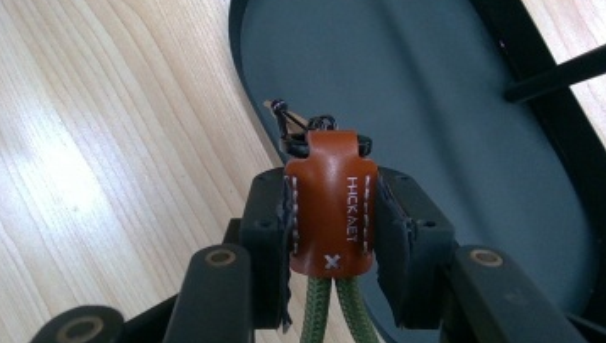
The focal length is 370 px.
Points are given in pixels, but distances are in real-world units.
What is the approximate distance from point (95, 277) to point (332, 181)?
0.682ft

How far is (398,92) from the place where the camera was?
8.95 inches

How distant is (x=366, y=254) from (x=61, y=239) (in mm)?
218

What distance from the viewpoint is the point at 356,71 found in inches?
8.98

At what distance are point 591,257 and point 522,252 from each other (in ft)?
0.14

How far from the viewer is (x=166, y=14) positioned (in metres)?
0.23

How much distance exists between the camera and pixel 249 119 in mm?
228

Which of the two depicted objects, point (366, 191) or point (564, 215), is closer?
point (366, 191)

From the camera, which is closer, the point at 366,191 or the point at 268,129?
the point at 366,191

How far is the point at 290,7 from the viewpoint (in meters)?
0.23

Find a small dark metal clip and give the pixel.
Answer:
[300,127]

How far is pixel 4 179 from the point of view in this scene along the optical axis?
22.8cm

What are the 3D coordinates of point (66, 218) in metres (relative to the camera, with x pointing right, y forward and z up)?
(-0.148, 0.227, -0.030)

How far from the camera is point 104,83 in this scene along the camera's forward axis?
0.751 ft

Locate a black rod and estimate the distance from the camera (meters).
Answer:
(584, 58), 0.169 meters

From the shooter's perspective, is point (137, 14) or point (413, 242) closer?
point (413, 242)

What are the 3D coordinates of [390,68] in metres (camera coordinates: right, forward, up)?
(0.054, 0.228, 0.064)

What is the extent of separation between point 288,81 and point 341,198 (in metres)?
0.16

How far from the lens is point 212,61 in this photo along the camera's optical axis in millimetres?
228
